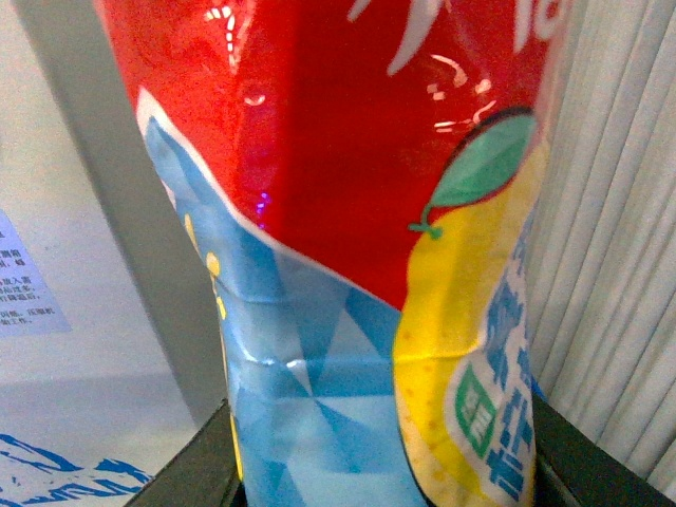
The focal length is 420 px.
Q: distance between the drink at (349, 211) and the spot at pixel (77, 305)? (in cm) I'd say 16.5 cm.
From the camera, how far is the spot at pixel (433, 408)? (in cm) 5.9 cm or so.
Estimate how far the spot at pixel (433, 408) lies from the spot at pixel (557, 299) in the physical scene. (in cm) Straight line: 64.9 cm.
